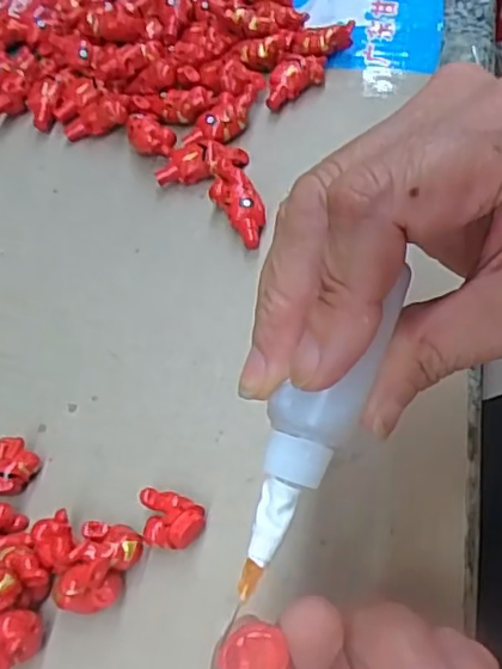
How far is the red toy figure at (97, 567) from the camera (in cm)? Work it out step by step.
Endpoints: (121, 524), (75, 613)
Real size ≈ 3.4 cm
Size in the image = sqrt((121 - 75)^2 + (613 - 524)^2) = 100 px
Focal length ≈ 700 px
Distance = focal length * real size / size in the image = 700 * 3.4 / 100 = 23.8 cm
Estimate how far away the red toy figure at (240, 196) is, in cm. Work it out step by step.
Endpoints: (216, 142), (253, 250)
Real size ≈ 5.1 cm
Size in the image = sqrt((253 - 216)^2 + (250 - 142)^2) = 114 px
Distance = focal length * real size / size in the image = 700 * 5.1 / 114 = 31.3 cm
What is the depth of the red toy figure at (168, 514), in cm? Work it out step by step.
Endpoints: (146, 521), (206, 520)
Real size ≈ 2.1 cm
Size in the image = sqrt((206 - 146)^2 + (521 - 520)^2) = 60 px
Distance = focal length * real size / size in the image = 700 * 2.1 / 60 = 24.5 cm
